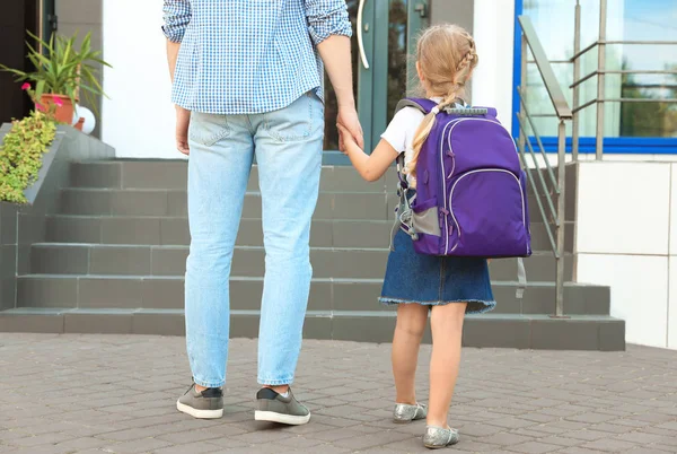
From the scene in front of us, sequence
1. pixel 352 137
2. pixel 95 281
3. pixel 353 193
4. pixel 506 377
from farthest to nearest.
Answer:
pixel 353 193, pixel 95 281, pixel 506 377, pixel 352 137

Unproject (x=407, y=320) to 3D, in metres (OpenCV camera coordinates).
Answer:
(0.24, 0.32, 6.08)

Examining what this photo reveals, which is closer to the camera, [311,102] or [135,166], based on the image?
[311,102]

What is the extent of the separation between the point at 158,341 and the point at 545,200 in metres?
3.79

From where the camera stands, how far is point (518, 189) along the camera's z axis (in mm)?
5588

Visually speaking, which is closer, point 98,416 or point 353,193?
point 98,416

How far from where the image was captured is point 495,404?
6997 millimetres

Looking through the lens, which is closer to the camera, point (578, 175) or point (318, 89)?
point (318, 89)

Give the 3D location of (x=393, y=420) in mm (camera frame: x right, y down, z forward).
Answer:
(198, 702, 6313)

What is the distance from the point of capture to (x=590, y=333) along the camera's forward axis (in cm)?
1000

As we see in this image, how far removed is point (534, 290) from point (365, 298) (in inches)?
40.7

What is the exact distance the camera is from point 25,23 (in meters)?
17.4

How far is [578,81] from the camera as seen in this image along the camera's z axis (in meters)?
12.1

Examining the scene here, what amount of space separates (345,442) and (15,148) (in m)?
6.03

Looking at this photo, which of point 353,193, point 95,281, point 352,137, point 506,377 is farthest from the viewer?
point 353,193

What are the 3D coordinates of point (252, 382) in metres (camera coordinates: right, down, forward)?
(-0.37, 0.67, 7.55)

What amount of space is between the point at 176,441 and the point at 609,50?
1009cm

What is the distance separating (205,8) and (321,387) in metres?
2.12

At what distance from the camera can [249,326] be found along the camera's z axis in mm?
9914

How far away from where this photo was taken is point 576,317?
33.5 feet

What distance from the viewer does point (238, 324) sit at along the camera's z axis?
9.91m

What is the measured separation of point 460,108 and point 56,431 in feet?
5.63

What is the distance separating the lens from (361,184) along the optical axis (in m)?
12.8
